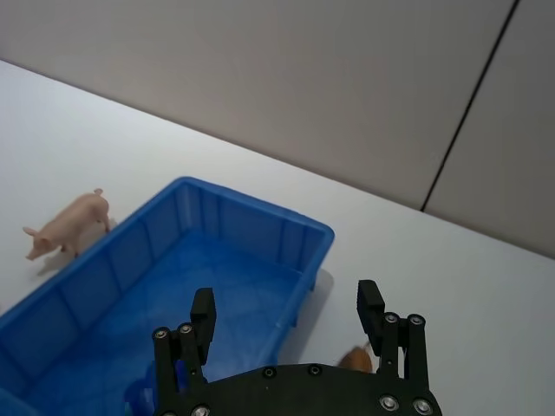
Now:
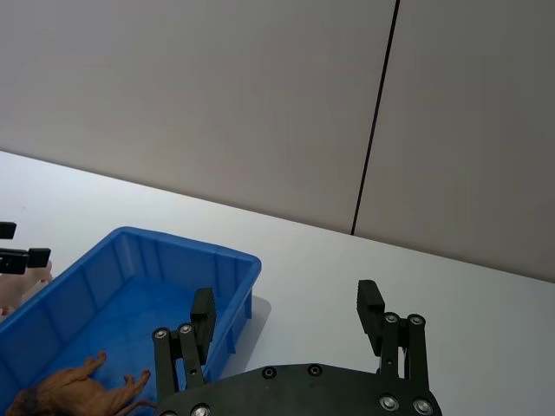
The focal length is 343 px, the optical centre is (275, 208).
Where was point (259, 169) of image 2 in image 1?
[330, 127]
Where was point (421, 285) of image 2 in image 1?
[504, 280]
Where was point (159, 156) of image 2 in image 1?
[221, 102]
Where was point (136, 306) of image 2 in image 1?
[193, 262]
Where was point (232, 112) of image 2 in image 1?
[310, 59]
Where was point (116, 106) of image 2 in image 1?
[181, 42]
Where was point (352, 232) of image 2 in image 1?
[422, 209]
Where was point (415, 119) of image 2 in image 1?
[538, 84]
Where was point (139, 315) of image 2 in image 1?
[195, 271]
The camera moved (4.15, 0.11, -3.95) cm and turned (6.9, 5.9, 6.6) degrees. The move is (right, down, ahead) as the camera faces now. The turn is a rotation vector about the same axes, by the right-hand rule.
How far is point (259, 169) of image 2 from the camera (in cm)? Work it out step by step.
In image 1: (330, 127)
Lens distortion: small
With the camera's turn undone = (330, 127) rotated by (-6.9, -5.9, -6.6) degrees = (286, 167)
Shift in x = 286 - 259 = 27 px
Pixels from centre = 286 - 275 = 11 px
Depth = (focal length · move right - pixels from centre · move ahead) / shift = (343 · 4.15 - 11 · (-3.95)) / 27 = (1423.45 - (-43.45)) / 27 = 1466.9 / 27 = 54.3 cm
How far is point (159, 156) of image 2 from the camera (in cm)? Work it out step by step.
In image 1: (221, 102)
Lens distortion: small
With the camera's turn undone = (221, 102) rotated by (-6.9, -5.9, -6.6) degrees = (177, 153)
Shift in x = 177 - 159 = 18 px
Pixels from centre = 177 - 275 = -98 px
Depth = (focal length · move right - pixels from centre · move ahead) / shift = (343 · 4.15 - (-98) · (-3.95)) / 18 = (1423.45 - 387.1) / 18 = 1036.35 / 18 = 57.6 cm
